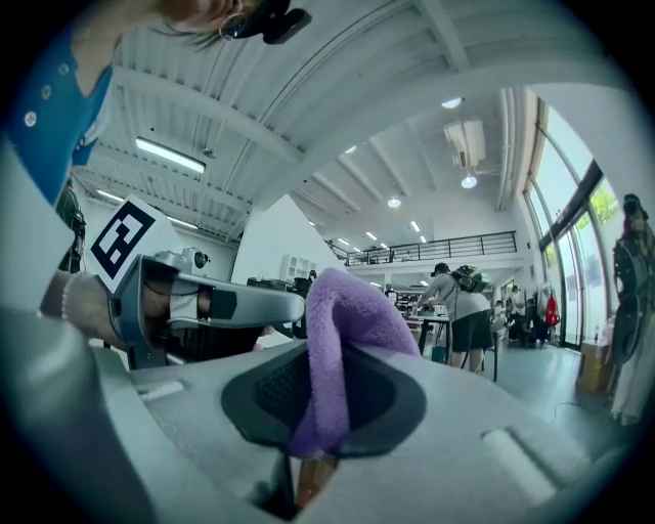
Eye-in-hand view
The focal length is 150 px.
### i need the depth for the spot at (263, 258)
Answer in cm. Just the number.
344.4

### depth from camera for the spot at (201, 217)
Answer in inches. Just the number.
149.9

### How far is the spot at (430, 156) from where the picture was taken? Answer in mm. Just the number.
4415

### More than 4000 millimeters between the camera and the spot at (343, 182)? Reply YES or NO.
YES

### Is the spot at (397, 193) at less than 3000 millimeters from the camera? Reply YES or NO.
NO

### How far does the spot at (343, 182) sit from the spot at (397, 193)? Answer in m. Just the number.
2.771

